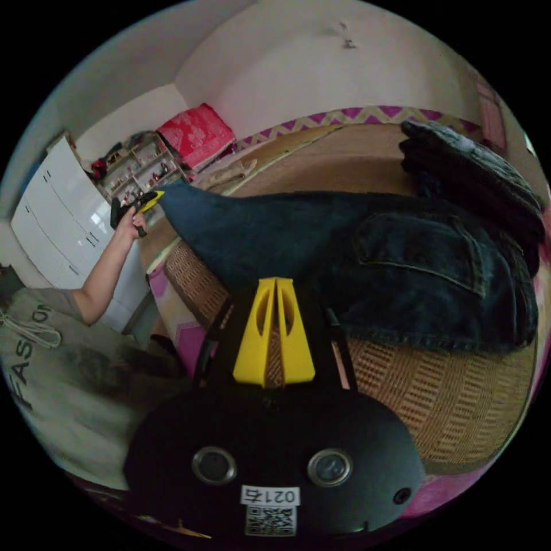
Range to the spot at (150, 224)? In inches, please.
53.8 inches
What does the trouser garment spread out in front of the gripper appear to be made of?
Denim fabric
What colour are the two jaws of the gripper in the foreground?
Yellow
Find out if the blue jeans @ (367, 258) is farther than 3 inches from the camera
yes
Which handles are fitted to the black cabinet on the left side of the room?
The cabinet on the left is white, not black.
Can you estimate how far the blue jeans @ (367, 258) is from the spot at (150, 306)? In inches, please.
128.6 inches
